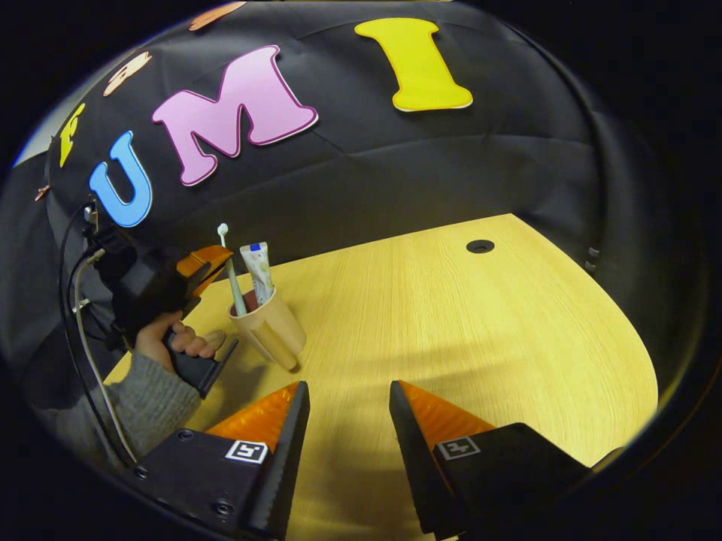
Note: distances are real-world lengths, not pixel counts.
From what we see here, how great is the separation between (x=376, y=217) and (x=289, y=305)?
0.29 m

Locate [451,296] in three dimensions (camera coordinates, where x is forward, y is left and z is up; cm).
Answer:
(31.3, -12.5, -3.9)

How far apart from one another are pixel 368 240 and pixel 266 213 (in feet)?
0.84

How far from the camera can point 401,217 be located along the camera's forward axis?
0.53 m

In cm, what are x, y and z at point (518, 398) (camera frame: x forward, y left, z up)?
(15.0, -14.2, -12.5)

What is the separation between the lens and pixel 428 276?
37.6 cm

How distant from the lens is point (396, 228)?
552 millimetres

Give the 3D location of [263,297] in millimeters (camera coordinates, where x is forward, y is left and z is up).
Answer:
(292, 125, -40)

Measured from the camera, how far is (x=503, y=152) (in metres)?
0.39

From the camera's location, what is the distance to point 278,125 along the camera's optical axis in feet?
1.21

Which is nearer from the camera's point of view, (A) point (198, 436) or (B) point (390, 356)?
(A) point (198, 436)

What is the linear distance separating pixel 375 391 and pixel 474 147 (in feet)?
1.68

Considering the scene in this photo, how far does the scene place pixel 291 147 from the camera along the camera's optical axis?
40.8 centimetres

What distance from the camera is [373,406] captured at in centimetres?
20.0

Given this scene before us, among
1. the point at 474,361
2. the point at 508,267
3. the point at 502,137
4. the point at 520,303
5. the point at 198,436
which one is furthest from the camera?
the point at 502,137

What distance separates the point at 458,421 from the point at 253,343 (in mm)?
268

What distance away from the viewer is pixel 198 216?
0.51 metres

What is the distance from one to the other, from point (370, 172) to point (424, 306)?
0.32 metres

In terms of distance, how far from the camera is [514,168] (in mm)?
414

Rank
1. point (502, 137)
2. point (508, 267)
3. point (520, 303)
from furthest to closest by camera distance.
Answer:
point (502, 137) > point (508, 267) > point (520, 303)

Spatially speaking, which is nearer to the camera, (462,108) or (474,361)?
(474,361)

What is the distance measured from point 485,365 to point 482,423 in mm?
138

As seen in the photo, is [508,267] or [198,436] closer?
[198,436]
